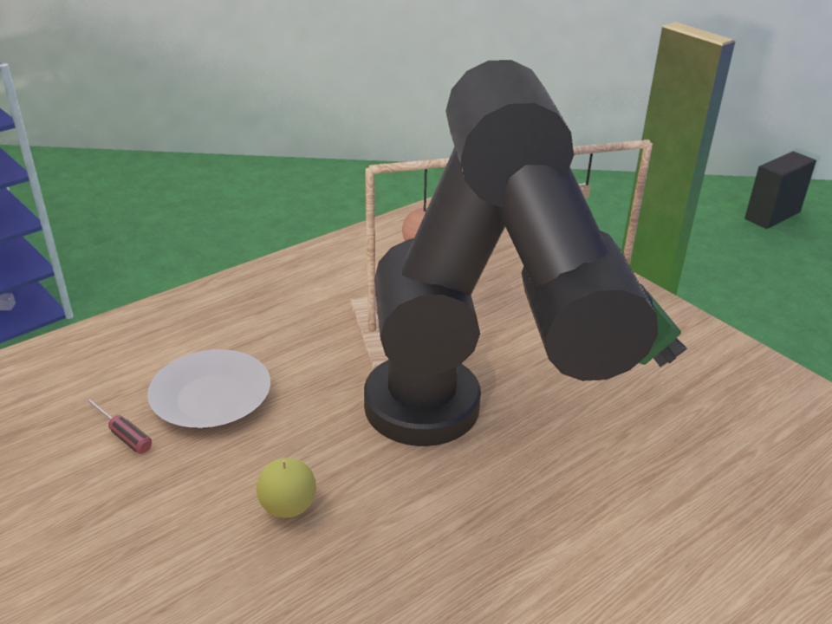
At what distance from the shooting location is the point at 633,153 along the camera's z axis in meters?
3.568

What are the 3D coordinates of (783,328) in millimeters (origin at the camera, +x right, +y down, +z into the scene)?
(1158, 51, 2713)

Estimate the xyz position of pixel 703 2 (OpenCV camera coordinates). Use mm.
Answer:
(1071, -1155, 3205)

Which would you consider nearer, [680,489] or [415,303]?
[415,303]

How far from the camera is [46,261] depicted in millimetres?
2634

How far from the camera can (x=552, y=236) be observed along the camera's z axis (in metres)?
0.822

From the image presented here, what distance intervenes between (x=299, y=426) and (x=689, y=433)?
0.470m

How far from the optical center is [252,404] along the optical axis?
1.042 metres

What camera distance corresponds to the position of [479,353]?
3.801ft

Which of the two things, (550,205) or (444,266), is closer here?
(550,205)

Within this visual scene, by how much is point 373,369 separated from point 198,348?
0.836 feet

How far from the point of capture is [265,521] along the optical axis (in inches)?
35.99

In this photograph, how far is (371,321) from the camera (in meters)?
1.164

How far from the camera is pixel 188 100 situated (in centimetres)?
354.6

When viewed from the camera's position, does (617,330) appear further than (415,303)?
No

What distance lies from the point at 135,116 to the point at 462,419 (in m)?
3.024

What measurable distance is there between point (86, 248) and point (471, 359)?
7.440 feet
